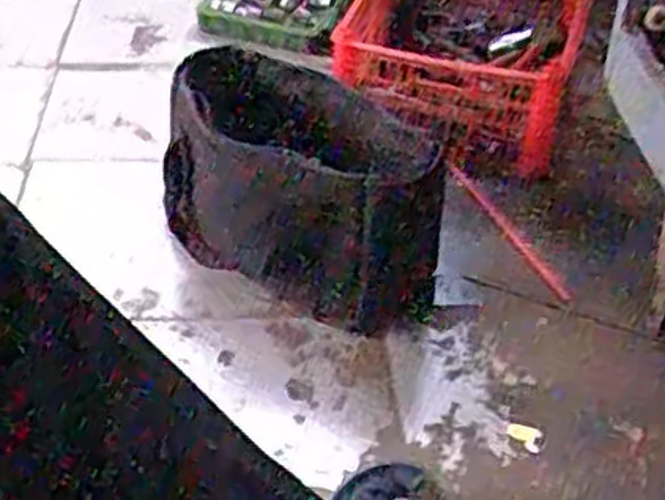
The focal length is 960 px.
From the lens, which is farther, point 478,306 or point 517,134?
point 517,134

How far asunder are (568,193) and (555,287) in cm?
12.2

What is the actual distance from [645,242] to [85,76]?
0.810 m

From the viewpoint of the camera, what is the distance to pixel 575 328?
98.2cm

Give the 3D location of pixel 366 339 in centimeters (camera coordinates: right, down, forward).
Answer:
(3.3, 8.9, 96.7)

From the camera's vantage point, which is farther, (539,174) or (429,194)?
(539,174)

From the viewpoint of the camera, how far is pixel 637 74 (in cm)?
97.3

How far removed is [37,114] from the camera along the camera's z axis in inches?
52.76

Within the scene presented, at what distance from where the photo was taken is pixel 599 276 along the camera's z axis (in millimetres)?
1030

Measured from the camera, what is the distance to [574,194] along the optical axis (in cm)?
109.0

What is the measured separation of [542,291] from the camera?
103.2 cm

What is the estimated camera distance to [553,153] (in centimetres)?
111.8

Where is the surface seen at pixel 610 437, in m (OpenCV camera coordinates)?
(0.246, 0.165, 0.875)

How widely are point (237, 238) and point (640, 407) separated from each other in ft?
1.419

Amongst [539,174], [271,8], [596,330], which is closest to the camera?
[596,330]

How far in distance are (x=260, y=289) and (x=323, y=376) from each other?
0.442 ft

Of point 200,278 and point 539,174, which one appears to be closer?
point 200,278

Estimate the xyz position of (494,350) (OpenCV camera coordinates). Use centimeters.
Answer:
(15.8, 9.8, 96.1)

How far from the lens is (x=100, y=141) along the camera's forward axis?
1273mm

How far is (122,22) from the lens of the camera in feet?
4.878

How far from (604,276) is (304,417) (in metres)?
0.358

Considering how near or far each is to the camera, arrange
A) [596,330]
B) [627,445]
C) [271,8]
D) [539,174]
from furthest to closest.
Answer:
[271,8] → [539,174] → [596,330] → [627,445]

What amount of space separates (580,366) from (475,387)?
10.4 cm
